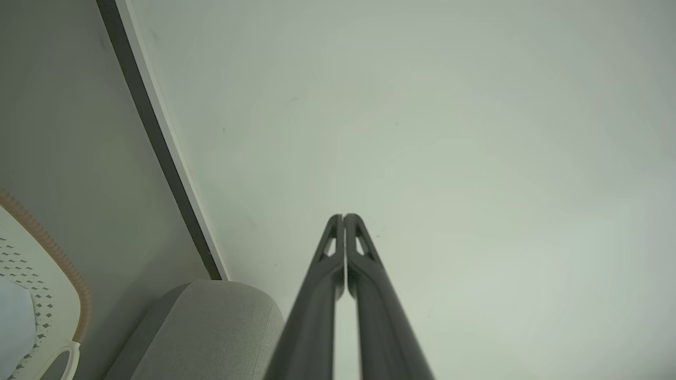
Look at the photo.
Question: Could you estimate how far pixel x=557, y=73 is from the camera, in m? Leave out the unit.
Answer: 0.53

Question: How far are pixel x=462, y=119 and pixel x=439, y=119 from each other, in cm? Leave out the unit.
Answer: 5

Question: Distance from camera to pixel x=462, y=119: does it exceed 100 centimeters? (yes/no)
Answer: no

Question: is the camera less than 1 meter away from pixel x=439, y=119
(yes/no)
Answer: yes

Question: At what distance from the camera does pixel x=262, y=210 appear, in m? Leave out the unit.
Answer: 0.77

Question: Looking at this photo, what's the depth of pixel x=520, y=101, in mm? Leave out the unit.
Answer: 564

